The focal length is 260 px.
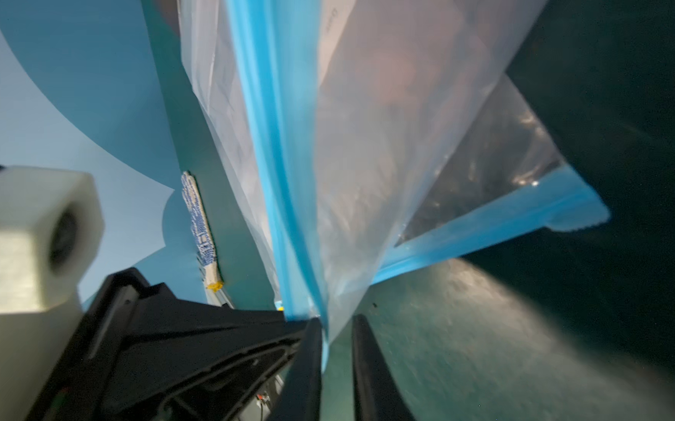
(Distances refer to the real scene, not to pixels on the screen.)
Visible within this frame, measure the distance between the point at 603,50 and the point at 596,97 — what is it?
1.0 centimetres

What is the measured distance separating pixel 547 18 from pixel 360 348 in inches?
3.91

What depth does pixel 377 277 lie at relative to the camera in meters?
0.142

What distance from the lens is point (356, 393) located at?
0.070m

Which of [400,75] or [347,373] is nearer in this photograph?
[400,75]

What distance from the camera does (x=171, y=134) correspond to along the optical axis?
1.840ft

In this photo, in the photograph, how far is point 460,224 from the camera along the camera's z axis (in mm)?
100

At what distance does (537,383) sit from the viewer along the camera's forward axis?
9.6cm

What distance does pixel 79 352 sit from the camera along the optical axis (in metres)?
0.095

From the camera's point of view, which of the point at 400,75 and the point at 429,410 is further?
the point at 429,410

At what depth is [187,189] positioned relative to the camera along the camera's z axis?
53.2 cm

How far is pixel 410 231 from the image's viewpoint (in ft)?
0.385

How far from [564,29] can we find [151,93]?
692mm

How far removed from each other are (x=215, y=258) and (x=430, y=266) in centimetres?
46.9

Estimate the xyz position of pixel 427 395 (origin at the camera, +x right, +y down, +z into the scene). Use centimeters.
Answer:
(4.6, 8.8, 14.1)

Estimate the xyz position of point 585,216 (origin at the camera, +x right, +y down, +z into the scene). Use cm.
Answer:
(6.8, 0.1, 7.2)

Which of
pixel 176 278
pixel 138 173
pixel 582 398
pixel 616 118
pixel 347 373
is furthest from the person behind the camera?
pixel 176 278

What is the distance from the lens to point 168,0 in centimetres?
31.9

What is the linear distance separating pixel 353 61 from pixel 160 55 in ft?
1.727

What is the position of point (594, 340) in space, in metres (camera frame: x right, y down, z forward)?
(0.075, 0.035, 0.080)

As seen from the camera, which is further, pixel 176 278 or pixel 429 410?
pixel 176 278

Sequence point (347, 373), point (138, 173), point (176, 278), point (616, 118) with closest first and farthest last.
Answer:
1. point (616, 118)
2. point (347, 373)
3. point (138, 173)
4. point (176, 278)

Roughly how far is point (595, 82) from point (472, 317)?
83 millimetres
